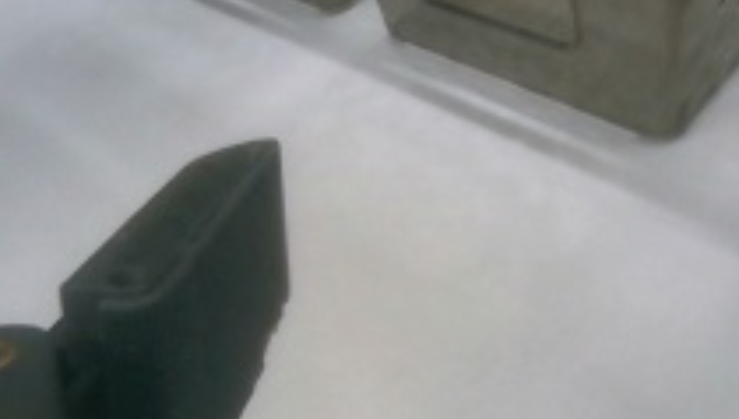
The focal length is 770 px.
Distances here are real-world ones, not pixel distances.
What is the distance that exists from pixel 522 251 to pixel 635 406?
6.3 cm

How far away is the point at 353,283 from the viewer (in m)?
0.260

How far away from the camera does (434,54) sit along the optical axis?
0.330m

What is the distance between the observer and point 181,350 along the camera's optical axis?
72mm

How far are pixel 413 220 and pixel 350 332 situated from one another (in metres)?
0.047

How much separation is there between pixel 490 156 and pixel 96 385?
22.4 centimetres

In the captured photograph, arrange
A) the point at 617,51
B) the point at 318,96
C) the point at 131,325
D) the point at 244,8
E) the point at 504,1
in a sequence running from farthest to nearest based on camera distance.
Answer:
the point at 244,8 > the point at 318,96 > the point at 504,1 > the point at 617,51 > the point at 131,325

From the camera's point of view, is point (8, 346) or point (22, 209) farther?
point (22, 209)

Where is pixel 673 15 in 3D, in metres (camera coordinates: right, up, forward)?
(0.093, 0.059, 0.219)

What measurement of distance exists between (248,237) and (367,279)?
0.571ft

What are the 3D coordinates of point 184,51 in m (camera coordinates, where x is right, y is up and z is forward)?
(-0.090, 0.079, 0.390)

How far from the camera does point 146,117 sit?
359 millimetres

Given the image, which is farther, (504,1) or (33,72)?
(33,72)

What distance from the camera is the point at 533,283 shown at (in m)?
0.238

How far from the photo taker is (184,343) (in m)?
0.073

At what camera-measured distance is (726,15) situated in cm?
24.4

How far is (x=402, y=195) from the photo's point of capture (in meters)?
0.281

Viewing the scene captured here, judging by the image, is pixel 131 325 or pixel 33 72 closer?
pixel 131 325

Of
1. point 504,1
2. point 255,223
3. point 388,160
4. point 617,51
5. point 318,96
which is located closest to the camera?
point 255,223

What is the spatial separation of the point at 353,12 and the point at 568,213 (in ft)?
0.564

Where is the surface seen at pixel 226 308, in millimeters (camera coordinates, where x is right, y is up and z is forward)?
(-14, -10, 82)

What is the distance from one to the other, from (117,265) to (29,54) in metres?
0.399

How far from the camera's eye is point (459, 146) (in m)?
0.289
